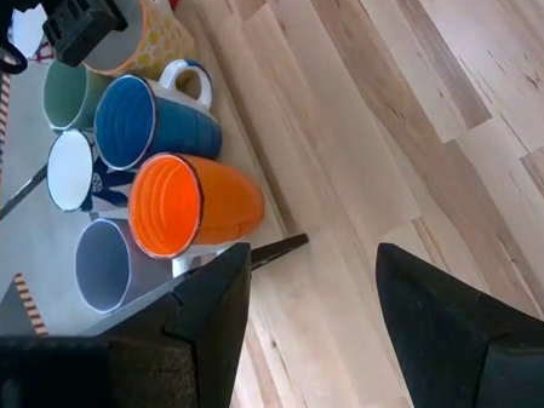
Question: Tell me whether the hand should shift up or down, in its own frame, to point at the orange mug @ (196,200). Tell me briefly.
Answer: You'd move down.

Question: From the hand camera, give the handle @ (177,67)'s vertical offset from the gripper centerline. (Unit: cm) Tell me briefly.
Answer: I'd say 4.3cm up.

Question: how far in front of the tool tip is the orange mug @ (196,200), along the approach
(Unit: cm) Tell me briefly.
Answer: 18.2cm forward.

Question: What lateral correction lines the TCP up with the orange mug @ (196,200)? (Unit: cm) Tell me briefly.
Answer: 7.7cm to the left, approximately.

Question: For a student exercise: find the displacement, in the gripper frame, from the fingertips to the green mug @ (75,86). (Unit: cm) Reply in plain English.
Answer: 24.0cm to the left, 2.0cm up and 34.6cm forward, relative to the hand.

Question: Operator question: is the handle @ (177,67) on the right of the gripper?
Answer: nope

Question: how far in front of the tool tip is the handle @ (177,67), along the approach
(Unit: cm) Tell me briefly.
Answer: Approximately 26.8cm.

